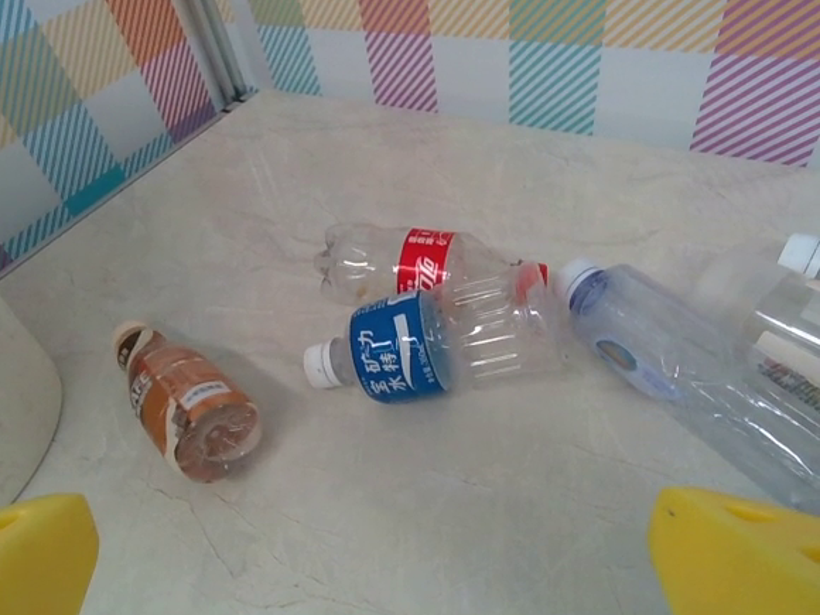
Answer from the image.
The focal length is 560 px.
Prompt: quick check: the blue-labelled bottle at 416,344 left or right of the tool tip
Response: The answer is right.

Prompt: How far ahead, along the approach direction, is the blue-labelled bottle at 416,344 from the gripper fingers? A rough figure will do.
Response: 8 in forward.

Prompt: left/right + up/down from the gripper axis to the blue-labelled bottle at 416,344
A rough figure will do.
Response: Go 1 in right and 3 in down.

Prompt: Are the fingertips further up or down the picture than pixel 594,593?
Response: In the picture, the fingertips appear further up.

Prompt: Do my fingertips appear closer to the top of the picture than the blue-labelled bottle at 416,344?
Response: No.

